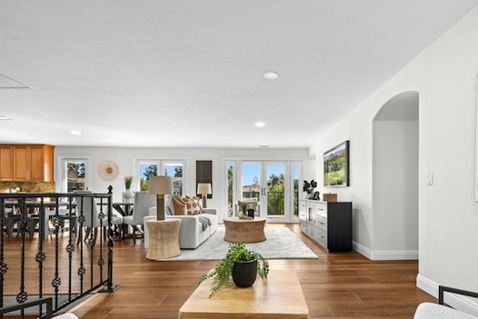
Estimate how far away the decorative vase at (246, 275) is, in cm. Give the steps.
Edges: (244, 260), (244, 288)
Physical span ~ 13.8 cm
Span in pixels = 288 - 260 = 28 px
Focal length ~ 270 px
Depth = focal length * physical span / span in pixels = 270 * 13.8 / 28 = 133.1 cm
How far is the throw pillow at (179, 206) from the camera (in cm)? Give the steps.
Edges: (177, 196), (177, 215)
Physical span ~ 34.9 cm
Span in pixels = 215 - 196 = 19 px
Depth = focal length * physical span / span in pixels = 270 * 34.9 / 19 = 495.9 cm
